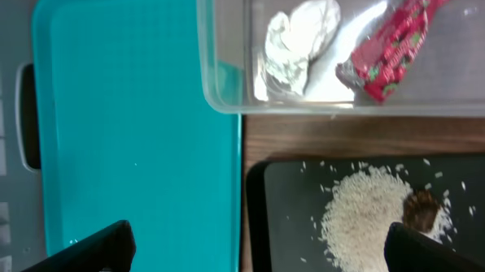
what is distance of the black tray @ x=286, y=196 to the camera
No need to be exact. Don't use digits. -> thirty centimetres
Is the black tray @ x=286, y=196 sitting left or right of the fingertips? -> right
